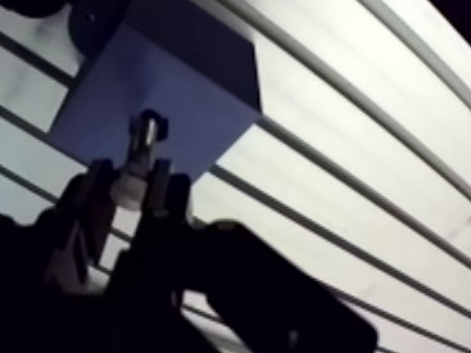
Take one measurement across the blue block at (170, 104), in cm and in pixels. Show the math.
Physical span ≈ 7.3 cm
Endpoints: (97, 56), (231, 144)
Apparent span = sqrt((231 - 97)^2 + (144 - 56)^2) = 160 px
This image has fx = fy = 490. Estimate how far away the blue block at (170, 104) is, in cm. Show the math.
Depth = focal length * physical span / apparent span = 490 * 7.3 / 160 = 22.4 cm
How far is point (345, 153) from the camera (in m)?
0.322
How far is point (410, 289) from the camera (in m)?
0.418
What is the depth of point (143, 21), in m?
0.208
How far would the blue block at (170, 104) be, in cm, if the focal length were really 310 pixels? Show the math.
Depth = focal length * physical span / apparent span = 310 * 7.3 / 160 = 14.1 cm
